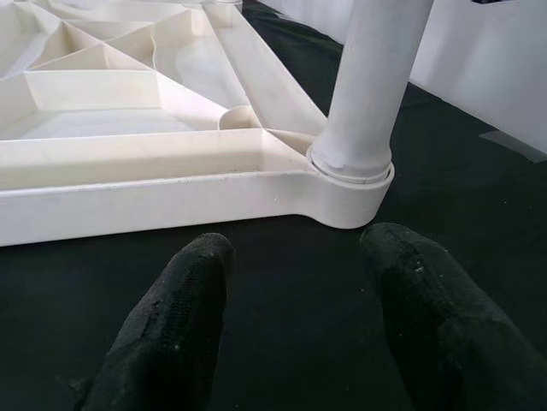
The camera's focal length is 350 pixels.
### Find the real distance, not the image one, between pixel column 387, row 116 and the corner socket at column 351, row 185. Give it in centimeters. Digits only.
4.2

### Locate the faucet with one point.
No faucet in view

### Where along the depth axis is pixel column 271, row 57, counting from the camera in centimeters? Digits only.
36.7

